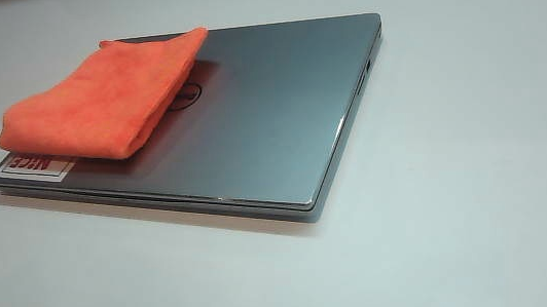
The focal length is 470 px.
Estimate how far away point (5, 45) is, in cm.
72.8
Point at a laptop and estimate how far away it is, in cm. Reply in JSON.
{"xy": [248, 143], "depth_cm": 35.4}
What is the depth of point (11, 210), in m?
0.420
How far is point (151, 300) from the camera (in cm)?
30.3
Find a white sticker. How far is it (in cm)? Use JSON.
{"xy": [22, 166], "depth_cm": 42.8}
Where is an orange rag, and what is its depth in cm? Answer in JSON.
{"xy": [102, 113], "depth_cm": 41.5}
